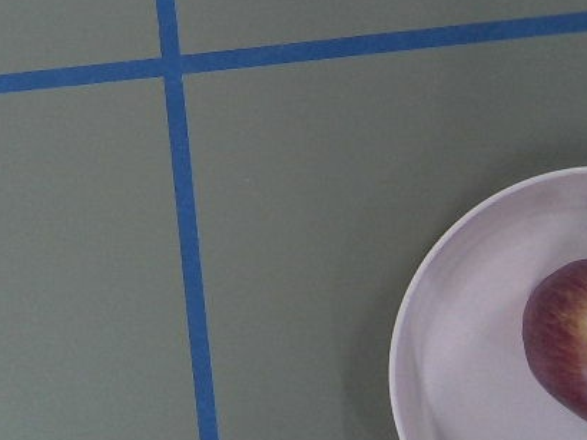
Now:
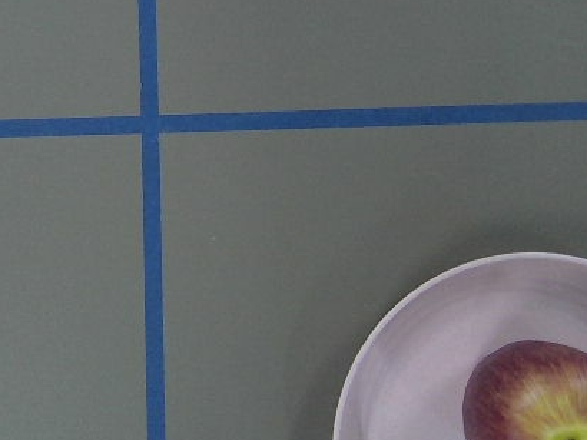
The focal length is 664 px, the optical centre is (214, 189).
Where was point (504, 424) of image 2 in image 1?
[573, 344]
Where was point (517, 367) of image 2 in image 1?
[582, 285]
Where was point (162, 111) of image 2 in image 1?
[183, 50]
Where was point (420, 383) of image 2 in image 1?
[474, 313]
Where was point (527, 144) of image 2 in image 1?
[572, 55]
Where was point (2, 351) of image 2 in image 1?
[38, 312]
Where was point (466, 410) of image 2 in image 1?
[527, 335]
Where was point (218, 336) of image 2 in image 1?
[260, 280]
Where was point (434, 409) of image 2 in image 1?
[490, 338]
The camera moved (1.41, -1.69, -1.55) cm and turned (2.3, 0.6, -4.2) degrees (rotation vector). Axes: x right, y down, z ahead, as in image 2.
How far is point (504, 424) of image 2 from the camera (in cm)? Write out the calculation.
In image 1: (573, 344)
Lens distortion: small
With the camera's turn undone = (573, 344) rotated by (-2.3, -0.6, 4.2) degrees = (555, 397)
Disparity in x = 555 − 504 = 51 px
Pixels from centre = 555 − 214 = 341 px
Depth = (focal length × move right − pixels from centre × move ahead) ÷ disparity = (664 × 1.41 − 341 × (-1.55)) ÷ 51 = (936.24 − (-528.55)) ÷ 51 = 1464.79 ÷ 51 = 28.7 cm
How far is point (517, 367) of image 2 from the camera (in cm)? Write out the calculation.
In image 1: (582, 285)
Lens distortion: small
With the camera's turn undone = (582, 285) rotated by (-2.3, -0.6, 4.2) degrees = (567, 338)
Disparity in x = 567 − 517 = 50 px
Pixels from centre = 567 − 214 = 353 px
Depth = (focal length × move right − pixels from centre × move ahead) ÷ disparity = (664 × 1.41 − 353 × (-1.55)) ÷ 50 = (936.24 − (-547.15)) ÷ 50 = 1483.39 ÷ 50 = 29.7 cm
